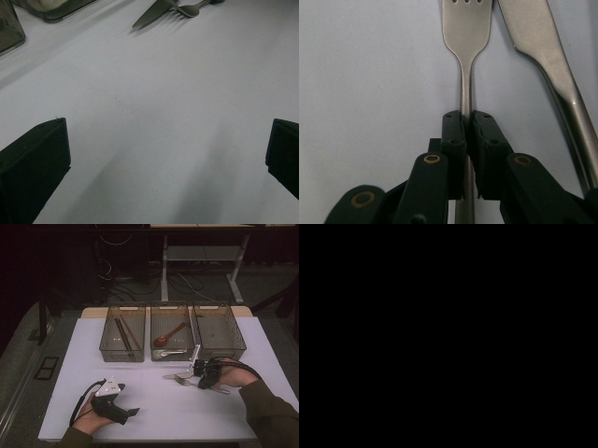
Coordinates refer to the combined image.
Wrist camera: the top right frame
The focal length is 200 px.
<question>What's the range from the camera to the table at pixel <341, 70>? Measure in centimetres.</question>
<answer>The table at pixel <341, 70> sits about 9.9 centimetres away.</answer>
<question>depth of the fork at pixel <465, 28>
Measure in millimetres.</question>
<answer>It's 83 millimetres away.</answer>
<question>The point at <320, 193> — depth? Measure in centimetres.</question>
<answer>It's about 11.0 centimetres away.</answer>
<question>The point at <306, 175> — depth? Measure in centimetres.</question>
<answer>It's about 10.8 centimetres away.</answer>
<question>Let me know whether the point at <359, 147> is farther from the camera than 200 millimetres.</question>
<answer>Nope</answer>
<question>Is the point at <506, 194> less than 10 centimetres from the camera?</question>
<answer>Yep</answer>
